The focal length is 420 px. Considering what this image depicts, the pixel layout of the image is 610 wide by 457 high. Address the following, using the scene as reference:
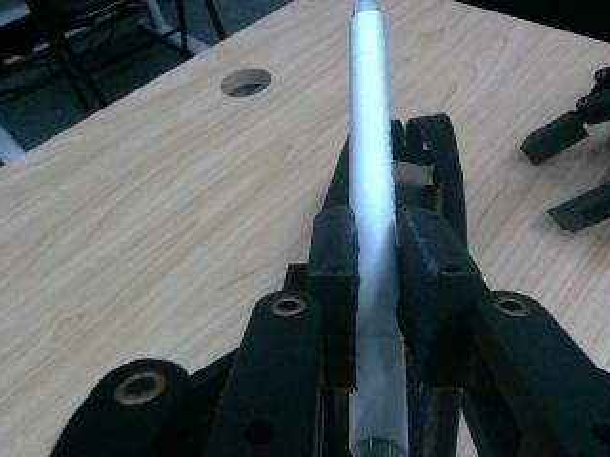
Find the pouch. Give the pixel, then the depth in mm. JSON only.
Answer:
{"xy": [443, 162], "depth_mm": 210}

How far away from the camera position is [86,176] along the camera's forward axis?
1.160 ft

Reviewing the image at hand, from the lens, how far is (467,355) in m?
0.076

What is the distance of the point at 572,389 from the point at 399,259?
5.1 centimetres

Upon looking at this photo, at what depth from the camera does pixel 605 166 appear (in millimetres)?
282

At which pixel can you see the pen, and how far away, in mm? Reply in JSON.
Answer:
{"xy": [372, 143], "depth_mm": 115}

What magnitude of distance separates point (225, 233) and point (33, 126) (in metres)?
1.542

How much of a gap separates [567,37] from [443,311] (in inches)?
17.36

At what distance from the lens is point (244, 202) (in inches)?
12.21

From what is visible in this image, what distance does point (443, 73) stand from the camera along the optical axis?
37.6 centimetres

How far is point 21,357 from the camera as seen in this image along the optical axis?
0.258 meters

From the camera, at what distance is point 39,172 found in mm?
366

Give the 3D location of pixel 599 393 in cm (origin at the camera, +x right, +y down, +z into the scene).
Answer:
(3.8, 2.1, 5.0)

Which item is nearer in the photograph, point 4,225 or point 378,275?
point 378,275

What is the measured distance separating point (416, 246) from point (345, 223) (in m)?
0.018

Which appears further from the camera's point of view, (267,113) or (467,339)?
(267,113)

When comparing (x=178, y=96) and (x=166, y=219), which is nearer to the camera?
(x=166, y=219)

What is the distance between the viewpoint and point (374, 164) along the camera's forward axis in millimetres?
112

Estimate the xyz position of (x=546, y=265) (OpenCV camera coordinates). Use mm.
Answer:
(148, 23, 242)
